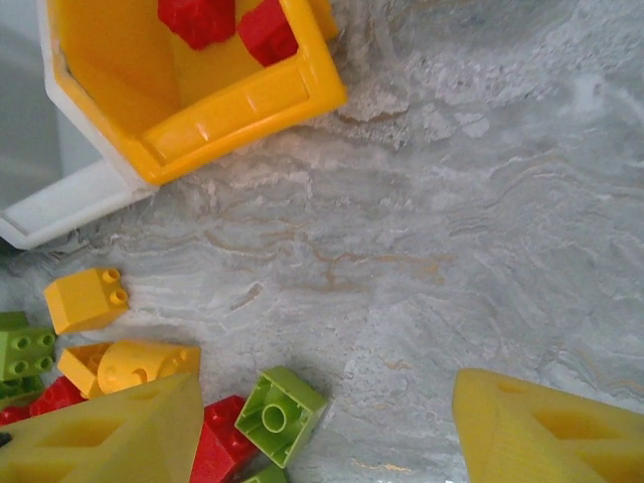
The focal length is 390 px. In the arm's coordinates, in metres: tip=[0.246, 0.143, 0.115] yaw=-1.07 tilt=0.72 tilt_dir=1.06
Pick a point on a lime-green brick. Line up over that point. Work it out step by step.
Lime-green brick: pixel (283, 410)
Spot straight below the gripper: (417, 346)
Error right in the image: about -0.059 m
Error up in the image: about -0.028 m
Image right, in the arm's axes = (cos(yaw), sin(yaw)) = (cos(-1.07), sin(-1.07)) = (0.480, -0.877)
Image up, in the arm's axes = (-sin(yaw), cos(yaw)) = (0.877, 0.480)
Move = error right * image right + error up * image up = -0.059 * (0.480, -0.877) + (-0.028) * (0.877, 0.480) = (-0.053, 0.038) m
Target = tip + move = (0.246, 0.143) + (-0.053, 0.038) = (0.193, 0.181) m
Distance to move = sqrt((-0.053)^2 + 0.038^2) = 0.065 m
Lined up before moving (within 0.02 m)? 0.065 >= 0.02, so no
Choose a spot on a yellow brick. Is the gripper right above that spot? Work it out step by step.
Yellow brick: pixel (86, 301)
Spot straight below the gripper: (417, 346)
Error right in the image: about -0.197 m
Error up in the image: about 0.023 m
Image right, in the arm's axes = (cos(yaw), sin(yaw)) = (cos(-1.07), sin(-1.07)) = (0.480, -0.877)
Image up, in the arm's axes = (-sin(yaw), cos(yaw)) = (0.877, 0.480)
Move = error right * image right + error up * image up = -0.197 * (0.480, -0.877) + 0.023 * (0.877, 0.480) = (-0.074, 0.184) m
Target = tip + move = (0.246, 0.143) + (-0.074, 0.184) = (0.172, 0.327) m
Distance to move = sqrt((-0.074)^2 + 0.184^2) = 0.198 m
Lined up (within 0.02 m)? 0.198 >= 0.02, so no
